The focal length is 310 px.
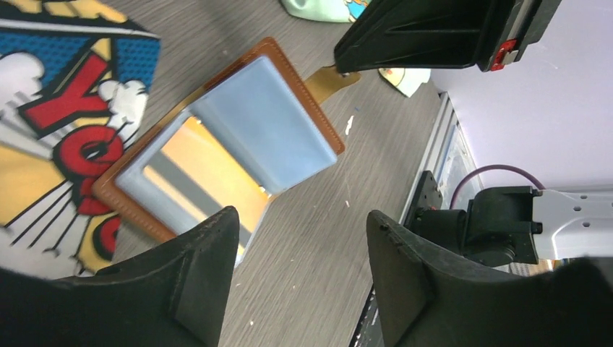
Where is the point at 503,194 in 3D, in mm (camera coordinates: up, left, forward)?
(-23, -232, 365)

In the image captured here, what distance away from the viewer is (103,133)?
173mm

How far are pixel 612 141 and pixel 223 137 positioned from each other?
2.202 ft

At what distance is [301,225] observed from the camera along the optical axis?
288 mm

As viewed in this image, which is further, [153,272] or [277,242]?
[277,242]

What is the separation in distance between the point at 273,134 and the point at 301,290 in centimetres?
14.4

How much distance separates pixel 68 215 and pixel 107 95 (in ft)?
0.224

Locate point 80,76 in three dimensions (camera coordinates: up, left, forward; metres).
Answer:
(0.053, 0.121, 0.165)

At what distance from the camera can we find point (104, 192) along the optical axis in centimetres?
17.1

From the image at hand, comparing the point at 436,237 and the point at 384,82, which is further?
the point at 384,82

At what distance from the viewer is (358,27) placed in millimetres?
176

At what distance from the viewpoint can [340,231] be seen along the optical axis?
0.328 metres

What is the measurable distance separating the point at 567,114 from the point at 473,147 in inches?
6.68

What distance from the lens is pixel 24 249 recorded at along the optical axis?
0.475ft

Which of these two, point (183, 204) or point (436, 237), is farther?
point (436, 237)

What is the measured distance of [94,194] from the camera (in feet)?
0.555

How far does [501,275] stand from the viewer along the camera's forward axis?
6.2 cm
